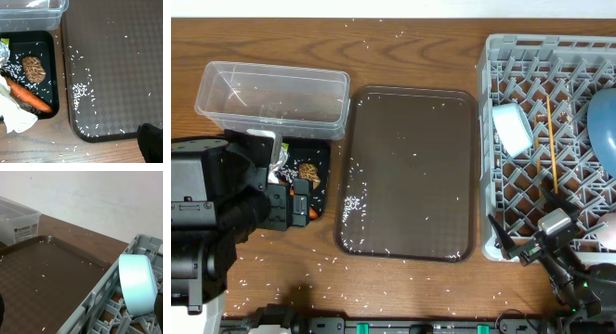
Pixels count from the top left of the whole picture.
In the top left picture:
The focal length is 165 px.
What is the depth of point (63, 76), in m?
0.378
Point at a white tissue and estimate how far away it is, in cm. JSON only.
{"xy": [11, 112], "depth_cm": 29.4}
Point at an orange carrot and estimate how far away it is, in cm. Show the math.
Pixel: (30, 95)
Edge pixels: (9, 86), (51, 112)
Span in the image = √((51 - 9)² + (112 - 86)²) = 49 px
Actual span ≈ 10.2 cm
Depth = focal length · actual span / span in the image = 165 · 10.2 / 49 = 34.3 cm
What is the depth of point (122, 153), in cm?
35.9
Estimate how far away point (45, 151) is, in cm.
34.7
